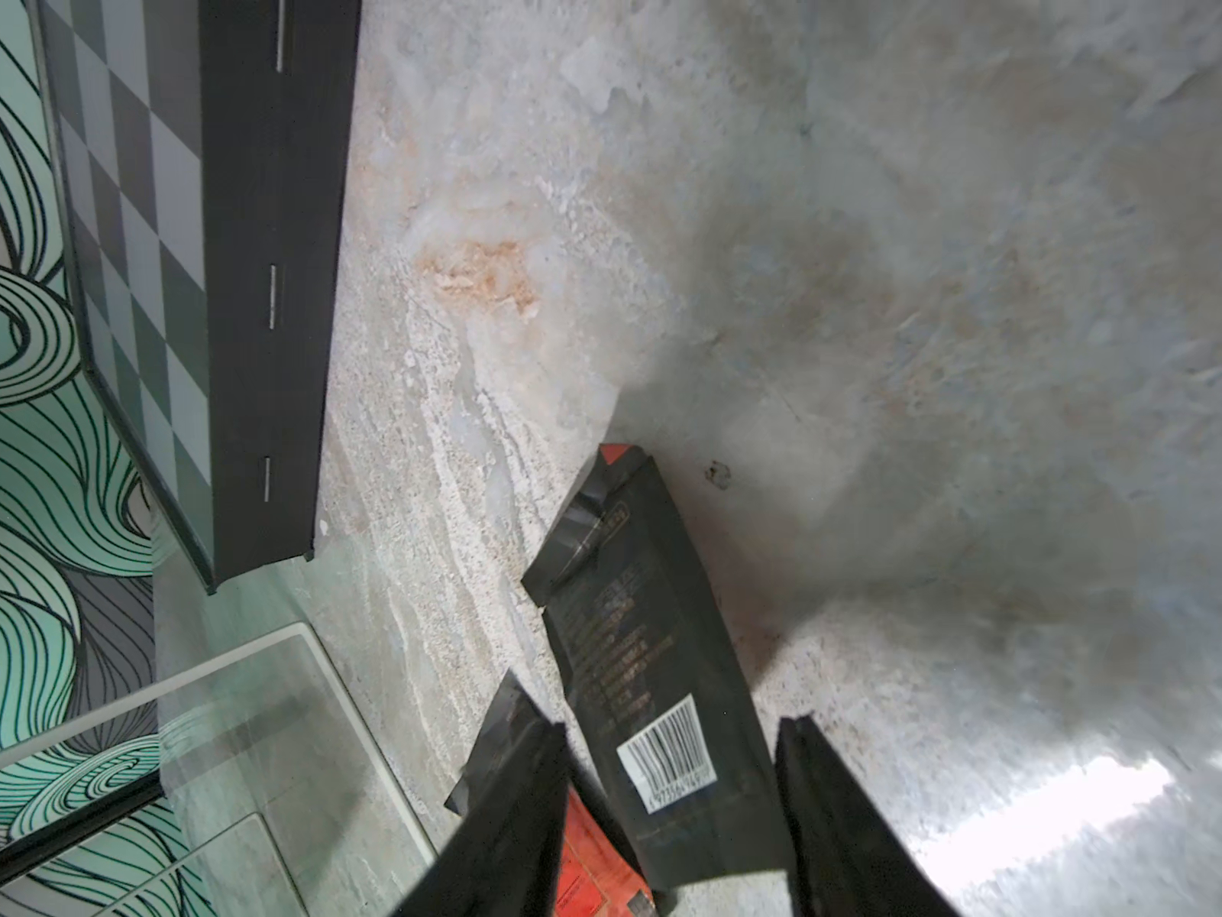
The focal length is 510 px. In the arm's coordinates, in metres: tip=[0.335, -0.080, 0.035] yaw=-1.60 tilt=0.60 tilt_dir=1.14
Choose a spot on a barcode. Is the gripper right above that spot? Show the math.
Barcode: at (667, 756)
Spot straight below the gripper: (687, 715)
Offset right in the image ≈ -0.004 m
Offset up in the image ≈ -0.011 m
Image right, in the arm's axes = (cos(yaw), sin(yaw)) = (cos(-1.60), sin(-1.60)) = (-0.029, -1.000)
Image up, in the arm's axes = (-sin(yaw), cos(yaw)) = (1.000, -0.029)
Move = offset right × image right + offset up × image up = -0.004 × (-0.029, -1.000) + (-0.011) × (1.000, -0.029) = (-0.011, 0.004) m
New position = tip + move = (0.335, -0.080) + (-0.011, 0.004) = (0.324, -0.076) m
Length of the move = √((-0.011)² + 0.004²) = 0.012 m
Lined up (within 0.02 m)? 0.012 < 0.02, so yes
